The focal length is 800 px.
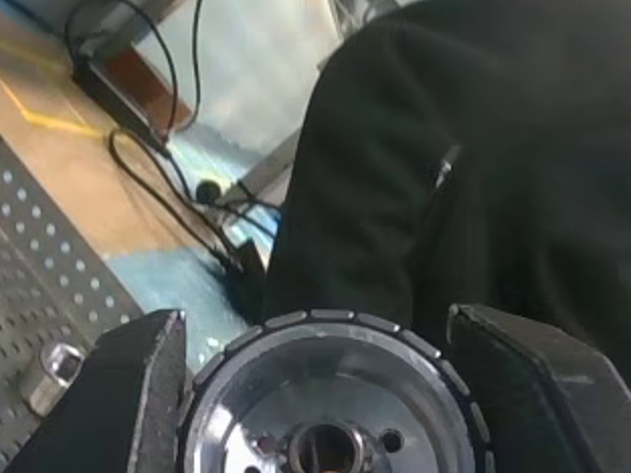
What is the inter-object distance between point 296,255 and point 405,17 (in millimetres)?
194

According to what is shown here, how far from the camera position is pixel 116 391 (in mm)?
82

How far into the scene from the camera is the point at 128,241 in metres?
0.68

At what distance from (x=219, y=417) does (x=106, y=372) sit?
0.02 meters

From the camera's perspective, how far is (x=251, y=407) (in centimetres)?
9.9

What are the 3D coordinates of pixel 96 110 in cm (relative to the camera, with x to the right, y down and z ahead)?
(-26.9, -15.4, 94.8)

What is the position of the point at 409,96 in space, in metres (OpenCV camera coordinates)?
(0.065, -0.100, 0.576)

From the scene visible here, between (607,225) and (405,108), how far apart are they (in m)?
0.16

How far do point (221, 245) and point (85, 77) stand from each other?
273mm

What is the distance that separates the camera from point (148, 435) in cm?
7.8

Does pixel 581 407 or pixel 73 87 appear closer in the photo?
pixel 581 407

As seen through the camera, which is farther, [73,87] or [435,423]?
[73,87]

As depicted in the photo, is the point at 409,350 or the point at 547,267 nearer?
the point at 409,350

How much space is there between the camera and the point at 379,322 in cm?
10.0

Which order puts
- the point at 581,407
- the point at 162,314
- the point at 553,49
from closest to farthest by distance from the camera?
the point at 581,407 < the point at 162,314 < the point at 553,49

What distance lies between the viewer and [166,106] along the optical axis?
109.4cm

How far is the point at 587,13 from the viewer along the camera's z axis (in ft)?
1.85

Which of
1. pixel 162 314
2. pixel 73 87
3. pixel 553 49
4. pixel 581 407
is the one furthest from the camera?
pixel 73 87

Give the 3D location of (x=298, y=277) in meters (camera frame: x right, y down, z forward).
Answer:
(-0.014, 0.031, 0.587)

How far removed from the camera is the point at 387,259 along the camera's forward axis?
1.844 ft

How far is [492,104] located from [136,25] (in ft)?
2.21

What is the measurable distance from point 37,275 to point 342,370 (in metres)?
0.42

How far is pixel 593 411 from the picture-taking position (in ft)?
0.26
